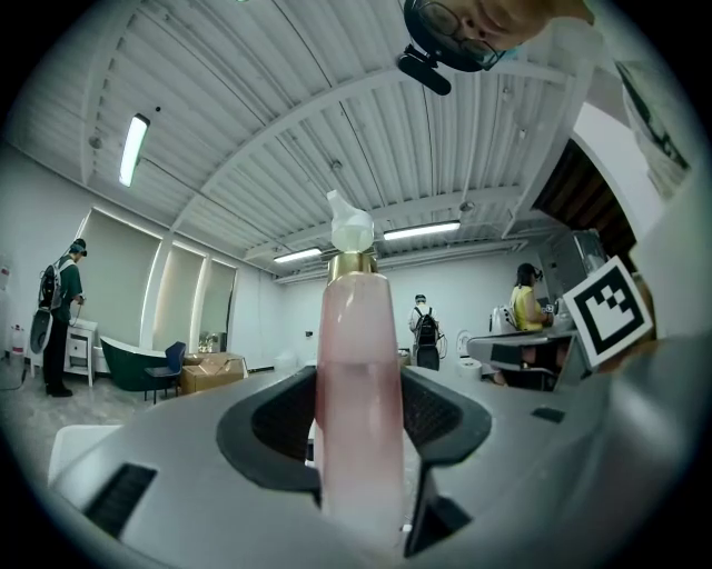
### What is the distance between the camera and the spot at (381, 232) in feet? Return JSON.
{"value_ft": 10.6}

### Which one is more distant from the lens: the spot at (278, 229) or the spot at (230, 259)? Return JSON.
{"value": "spot at (230, 259)"}

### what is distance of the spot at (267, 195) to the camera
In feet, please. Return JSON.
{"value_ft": 6.9}

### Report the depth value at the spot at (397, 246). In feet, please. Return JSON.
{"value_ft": 12.4}

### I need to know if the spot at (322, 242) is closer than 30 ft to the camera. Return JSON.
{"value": true}

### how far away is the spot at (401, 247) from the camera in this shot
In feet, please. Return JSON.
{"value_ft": 12.5}

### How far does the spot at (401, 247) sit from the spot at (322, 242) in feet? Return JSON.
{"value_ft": 5.9}

